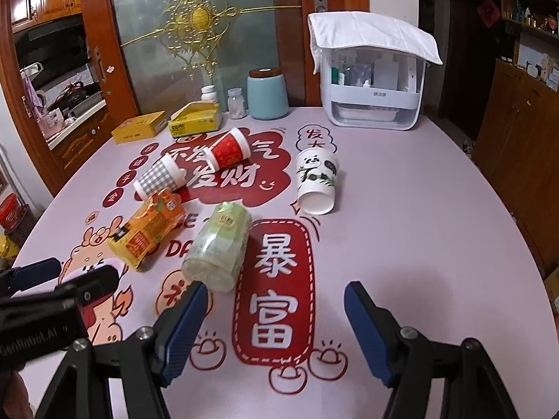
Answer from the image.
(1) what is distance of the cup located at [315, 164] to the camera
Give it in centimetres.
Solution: It's roughly 34.2 centimetres from the lens.
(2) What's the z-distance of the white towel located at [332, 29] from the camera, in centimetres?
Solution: It's 37.0 centimetres away.
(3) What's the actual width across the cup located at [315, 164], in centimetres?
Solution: I'd put it at 5.6 centimetres.
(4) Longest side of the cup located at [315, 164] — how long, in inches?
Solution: 4.1 inches end to end.
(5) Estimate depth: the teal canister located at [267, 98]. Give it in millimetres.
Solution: The teal canister located at [267, 98] sits about 566 millimetres away.
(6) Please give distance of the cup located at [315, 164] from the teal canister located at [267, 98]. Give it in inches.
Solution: 13.2 inches
